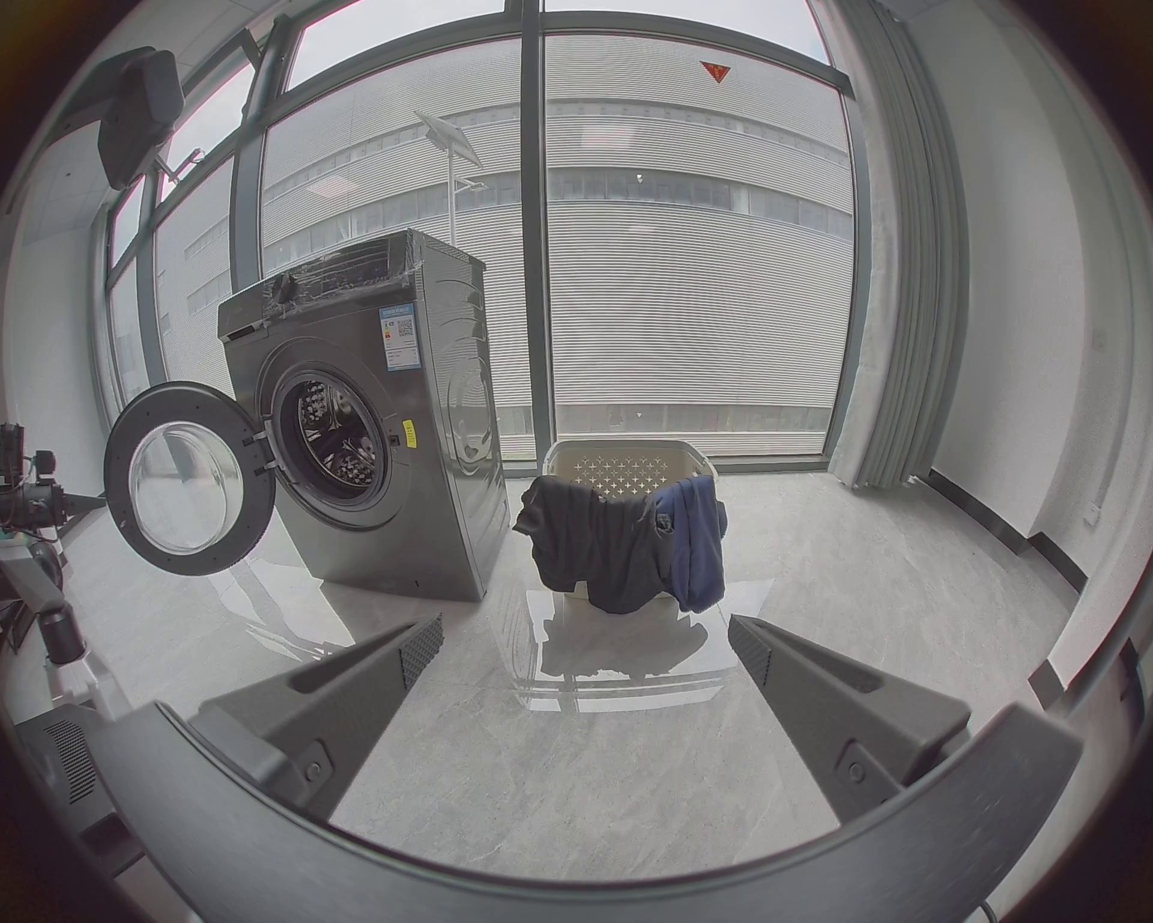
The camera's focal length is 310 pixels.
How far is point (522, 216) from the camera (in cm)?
87.3
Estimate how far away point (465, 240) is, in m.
1.006
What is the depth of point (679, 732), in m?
0.451
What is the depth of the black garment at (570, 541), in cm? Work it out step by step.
True span ≈ 31.1 cm
Edges: (515, 530), (670, 563)
Span in pixels = √((670 - 515)² + (563 - 530)²) = 158 px
Distance = focal length · true span / span in pixels = 310 · 31.1 / 158 = 61.0 cm
